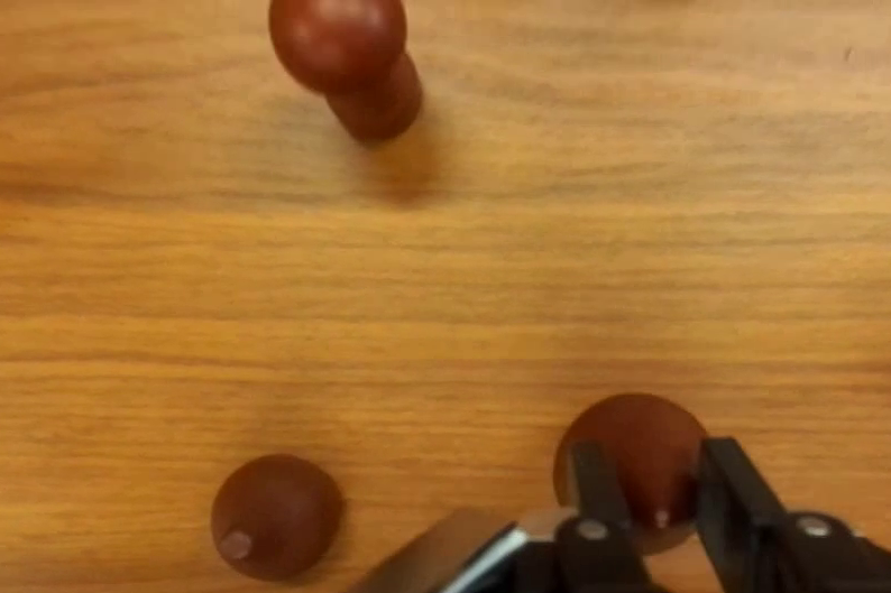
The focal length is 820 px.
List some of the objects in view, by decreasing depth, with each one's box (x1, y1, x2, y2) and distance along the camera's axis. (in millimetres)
brown wooden knob: [211, 454, 343, 581], 206 mm
brown wooden knob: [269, 0, 422, 141], 168 mm

